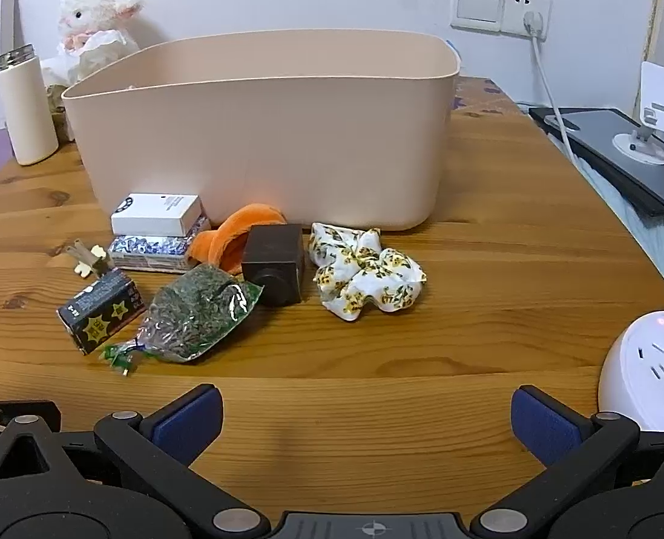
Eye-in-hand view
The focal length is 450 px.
The camera sees pixel [609, 305] at a depth of 263 mm.
The range from the camera to pixel [500, 340] is 245 mm.
Pixel [578, 260] is at a depth of 302 mm.
In this image, the depth of pixel [19, 147] is roughly 482 mm.
distance from pixel [591, 77] to pixel [609, 305] is roughly 657 mm
